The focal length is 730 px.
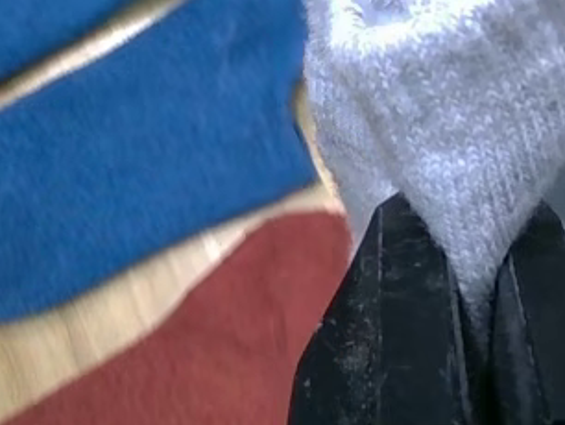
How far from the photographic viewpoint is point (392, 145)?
0.237ft

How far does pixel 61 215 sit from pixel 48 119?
39mm

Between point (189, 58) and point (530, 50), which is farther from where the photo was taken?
point (189, 58)

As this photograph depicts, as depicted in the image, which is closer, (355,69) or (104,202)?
(355,69)

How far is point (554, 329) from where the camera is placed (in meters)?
0.063

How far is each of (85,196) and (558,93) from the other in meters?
0.231

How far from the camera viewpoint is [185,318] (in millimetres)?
257

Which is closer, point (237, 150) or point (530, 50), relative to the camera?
point (530, 50)

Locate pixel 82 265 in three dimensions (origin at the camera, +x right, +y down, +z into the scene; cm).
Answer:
(-6.9, 1.7, 26.8)

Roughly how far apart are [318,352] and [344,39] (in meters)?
0.030

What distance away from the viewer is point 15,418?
0.837 ft

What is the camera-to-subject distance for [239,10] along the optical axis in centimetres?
28.2

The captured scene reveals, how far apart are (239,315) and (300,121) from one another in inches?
2.88

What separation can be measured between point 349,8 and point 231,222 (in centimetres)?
20.2

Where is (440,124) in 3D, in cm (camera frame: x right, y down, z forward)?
(1.5, -0.8, 6.8)

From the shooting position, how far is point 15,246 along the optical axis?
0.879ft

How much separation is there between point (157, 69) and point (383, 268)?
0.230m

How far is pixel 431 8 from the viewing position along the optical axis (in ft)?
0.218

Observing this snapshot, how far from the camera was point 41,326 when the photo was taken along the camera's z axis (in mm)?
273

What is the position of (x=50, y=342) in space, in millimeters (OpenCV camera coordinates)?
(-79, 44, 271)

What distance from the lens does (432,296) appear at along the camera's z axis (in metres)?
0.067
